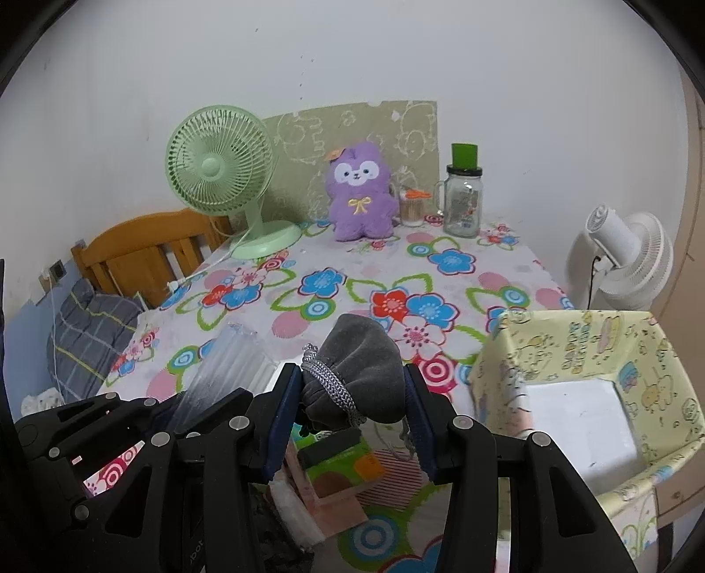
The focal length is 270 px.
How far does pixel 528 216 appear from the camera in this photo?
581mm

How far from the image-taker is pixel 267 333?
34.4cm

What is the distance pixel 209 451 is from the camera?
0.061 meters

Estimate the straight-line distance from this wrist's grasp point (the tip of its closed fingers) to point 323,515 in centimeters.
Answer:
13.0

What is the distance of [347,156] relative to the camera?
20.67 inches

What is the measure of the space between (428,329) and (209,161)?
431 mm

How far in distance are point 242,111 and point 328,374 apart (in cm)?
45.1

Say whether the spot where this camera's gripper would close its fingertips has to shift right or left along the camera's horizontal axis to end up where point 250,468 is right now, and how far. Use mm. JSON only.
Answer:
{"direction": "left", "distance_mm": 29}

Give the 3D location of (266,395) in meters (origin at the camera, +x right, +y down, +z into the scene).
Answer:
(-0.031, 0.035, 0.093)

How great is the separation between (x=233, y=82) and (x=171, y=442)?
2.388ft

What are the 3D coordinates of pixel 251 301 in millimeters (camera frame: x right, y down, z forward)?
(-156, -1, 410)

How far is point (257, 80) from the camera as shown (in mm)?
450

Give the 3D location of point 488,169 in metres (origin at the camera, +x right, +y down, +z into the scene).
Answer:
(0.330, -0.318, 0.534)

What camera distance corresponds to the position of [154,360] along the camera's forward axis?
1.046ft

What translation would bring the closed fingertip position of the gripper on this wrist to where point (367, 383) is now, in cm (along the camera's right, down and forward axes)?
(0.6, -0.3, -2.0)

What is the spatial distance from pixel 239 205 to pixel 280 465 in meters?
0.491

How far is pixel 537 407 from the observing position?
19.4 cm

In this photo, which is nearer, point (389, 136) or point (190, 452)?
point (190, 452)

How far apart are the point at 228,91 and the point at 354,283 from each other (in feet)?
1.883

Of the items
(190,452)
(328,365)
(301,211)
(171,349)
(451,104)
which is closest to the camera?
(190,452)

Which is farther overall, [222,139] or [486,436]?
[222,139]

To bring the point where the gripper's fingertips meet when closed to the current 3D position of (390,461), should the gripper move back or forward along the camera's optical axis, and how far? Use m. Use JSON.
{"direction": "forward", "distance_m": 0.067}

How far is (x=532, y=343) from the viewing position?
18.3 centimetres

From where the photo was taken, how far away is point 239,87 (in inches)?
18.04

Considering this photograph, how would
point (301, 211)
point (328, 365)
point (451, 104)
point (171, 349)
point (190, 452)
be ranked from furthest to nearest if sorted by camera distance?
1. point (301, 211)
2. point (451, 104)
3. point (171, 349)
4. point (328, 365)
5. point (190, 452)

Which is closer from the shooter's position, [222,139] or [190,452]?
[190,452]

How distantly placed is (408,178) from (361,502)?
2.042 ft
